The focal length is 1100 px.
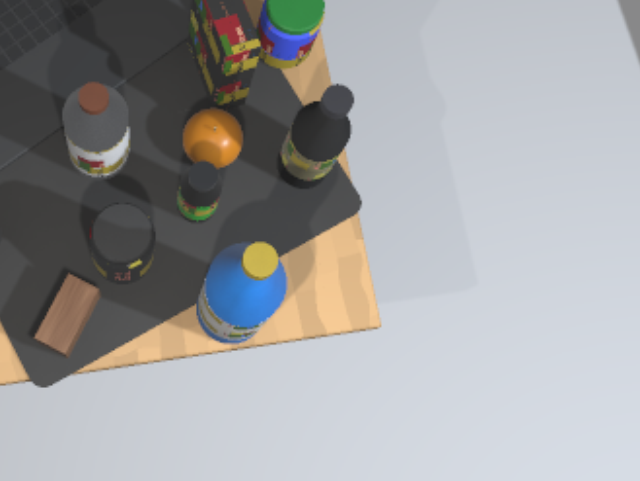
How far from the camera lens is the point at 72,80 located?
1238 millimetres

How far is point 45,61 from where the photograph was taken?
48.71 inches

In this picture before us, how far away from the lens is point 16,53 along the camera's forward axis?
4.043 feet

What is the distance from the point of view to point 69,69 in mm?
1240

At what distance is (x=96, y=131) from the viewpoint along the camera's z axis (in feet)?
3.56

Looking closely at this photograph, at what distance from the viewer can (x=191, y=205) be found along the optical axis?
1164 mm

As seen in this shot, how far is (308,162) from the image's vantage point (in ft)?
3.83
